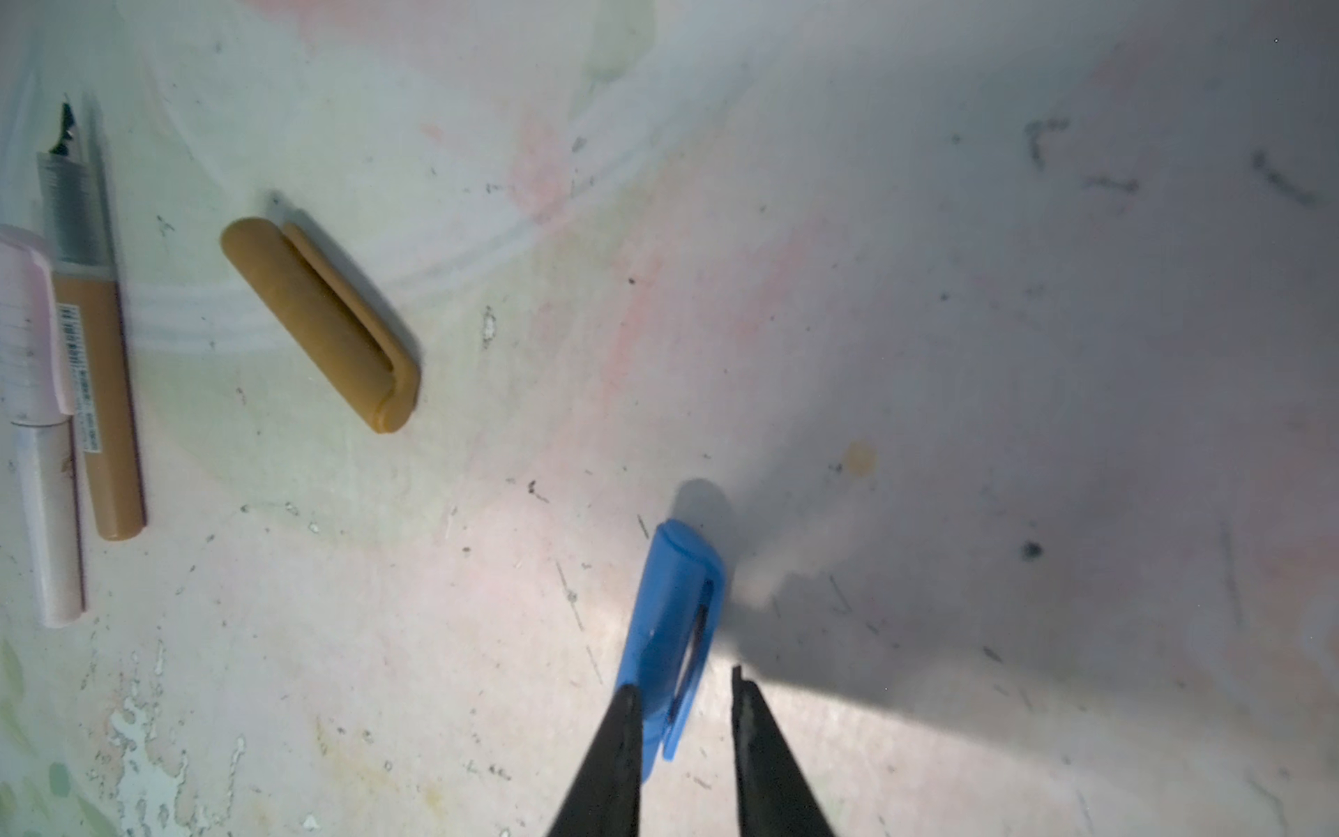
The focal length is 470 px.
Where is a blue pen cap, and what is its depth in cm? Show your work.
Location: (681, 594)
Endpoints: (626, 642), (705, 663)
Span in the image = √((705 - 626)² + (663 - 642)²) = 82 px
True span ≈ 1.8 cm
Distance from the camera = focal length · true span / span in the image = 470 · 1.8 / 82 = 10.3 cm
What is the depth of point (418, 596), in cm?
13.0
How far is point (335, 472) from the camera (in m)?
0.131
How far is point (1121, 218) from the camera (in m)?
0.072
